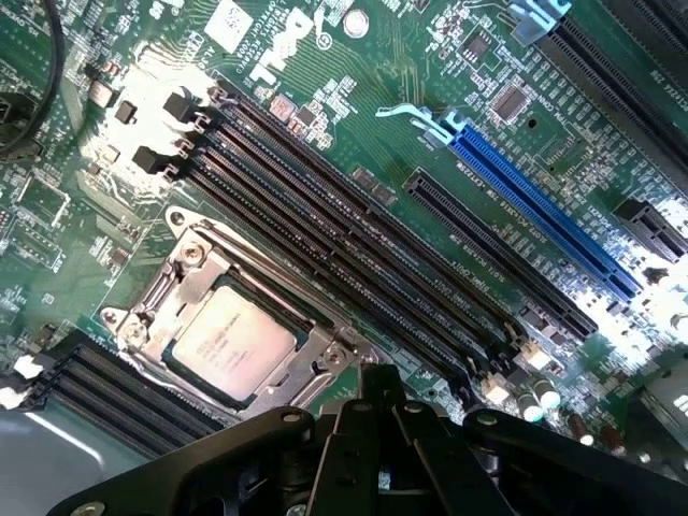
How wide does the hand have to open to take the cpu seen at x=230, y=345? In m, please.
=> It measures about 0.037 m.
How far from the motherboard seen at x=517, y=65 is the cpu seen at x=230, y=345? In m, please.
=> Estimated: 0.145 m.
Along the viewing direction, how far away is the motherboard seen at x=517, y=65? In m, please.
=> Its depth is about 0.135 m.
